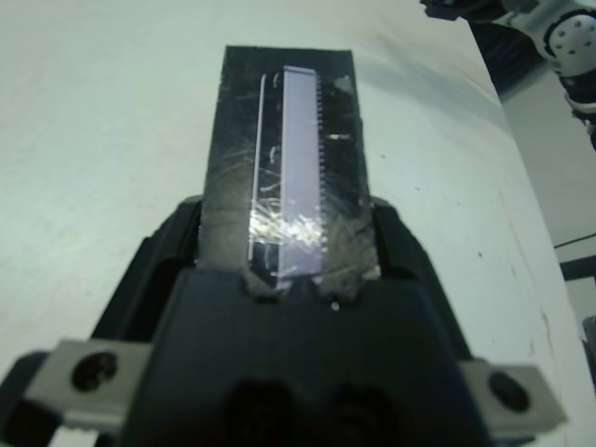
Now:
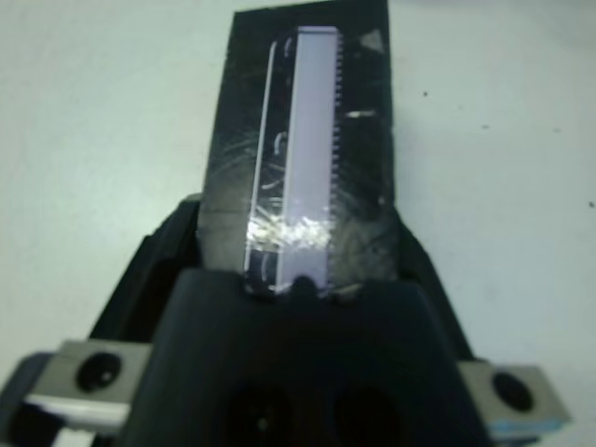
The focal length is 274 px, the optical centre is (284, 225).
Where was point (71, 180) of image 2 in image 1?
[152, 126]
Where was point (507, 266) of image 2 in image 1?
hidden
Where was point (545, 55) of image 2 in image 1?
[439, 161]
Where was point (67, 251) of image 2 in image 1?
[140, 166]
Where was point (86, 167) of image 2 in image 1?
[164, 123]
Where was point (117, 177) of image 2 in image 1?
[185, 136]
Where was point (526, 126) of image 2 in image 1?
[425, 192]
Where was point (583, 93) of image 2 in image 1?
[459, 186]
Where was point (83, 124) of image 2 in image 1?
[168, 99]
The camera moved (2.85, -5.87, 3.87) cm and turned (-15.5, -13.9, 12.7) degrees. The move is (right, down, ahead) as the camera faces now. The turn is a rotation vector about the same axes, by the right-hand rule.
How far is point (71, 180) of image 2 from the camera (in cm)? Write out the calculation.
Match in image 1: (152, 126)
Lens distortion: small
Without the rotation = (152, 126) rotated by (15.5, 13.9, -12.7) degrees = (189, 73)
Parallax in x = 189 − 71 = 118 px
Pixels from centre = 189 − 284 = -95 px
Depth = (focal length × move right − pixels from centre × move ahead) ÷ parallax = (274 × 2.85 − (-95) × 3.87) ÷ 118 = (780.9 − (-367.65)) ÷ 118 = 1148.55 ÷ 118 = 9.7 cm
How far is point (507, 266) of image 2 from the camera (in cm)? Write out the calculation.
Match in image 1: hidden, so can't triangulate
Depth ≈ 10.6 cm
